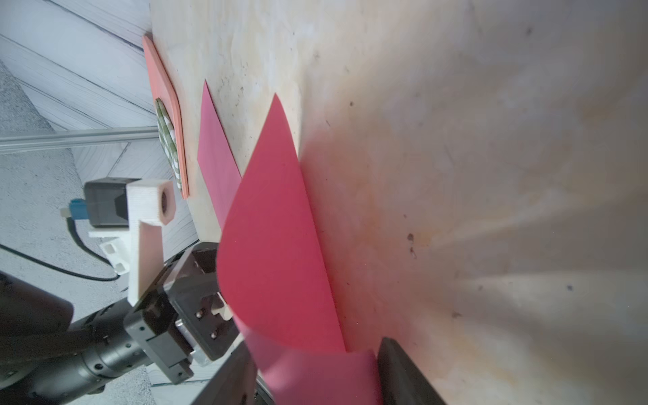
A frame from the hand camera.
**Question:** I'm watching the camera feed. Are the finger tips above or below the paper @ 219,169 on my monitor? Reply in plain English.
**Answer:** The finger tips appear below the paper @ 219,169 in the image.

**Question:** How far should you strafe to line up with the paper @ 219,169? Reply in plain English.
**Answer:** 14.6 cm to the left or so.

